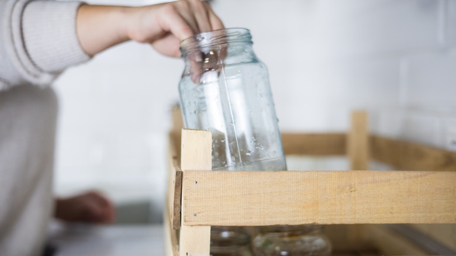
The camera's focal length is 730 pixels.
Compare the horizontal wooden plank located at [314, 144] with point [56, 12]: which one is closer to the camera? Use a full sentence. Between the horizontal wooden plank located at [314, 144] and point [56, 12], the one more in the foreground is point [56, 12].
Which one is less deep in the scene, point [238, 105] or point [28, 125]? Use a full sentence. Of the two, point [238, 105] and point [28, 125], the one nearest the camera is point [238, 105].
Estimate the camera's range to the glass jar located at [230, 100]. Use a full sentence. Measured from the camera, the glass jar located at [230, 100] is 30.3 in away.
Estimate the camera's range to point [290, 212]. Use a full sentence. In this image, the depth of point [290, 212] is roughly 27.3 in.
